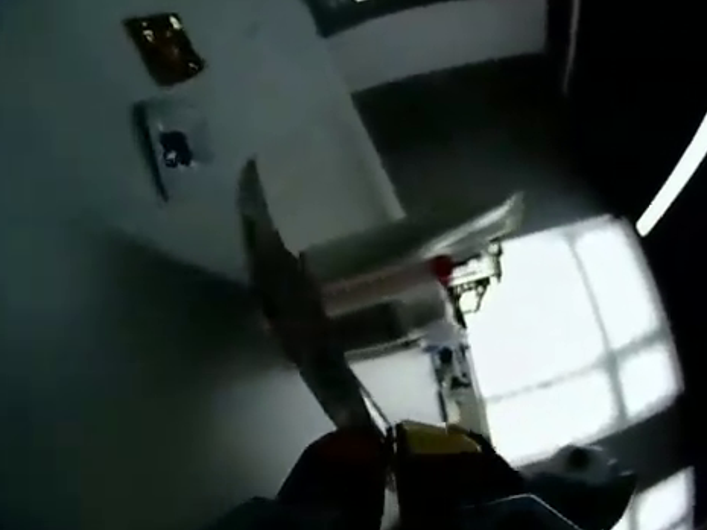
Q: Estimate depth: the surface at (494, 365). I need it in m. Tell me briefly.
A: Somewhere near 2.1 m.
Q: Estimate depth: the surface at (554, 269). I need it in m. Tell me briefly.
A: Somewhere near 2.1 m.
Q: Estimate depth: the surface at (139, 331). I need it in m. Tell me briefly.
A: Somewhere near 0.1 m.
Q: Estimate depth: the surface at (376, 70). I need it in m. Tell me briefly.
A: Somewhere near 2.5 m.
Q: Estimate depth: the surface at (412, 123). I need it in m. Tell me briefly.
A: Somewhere near 2.9 m.
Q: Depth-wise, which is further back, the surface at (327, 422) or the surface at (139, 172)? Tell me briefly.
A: The surface at (327, 422), I'd say.
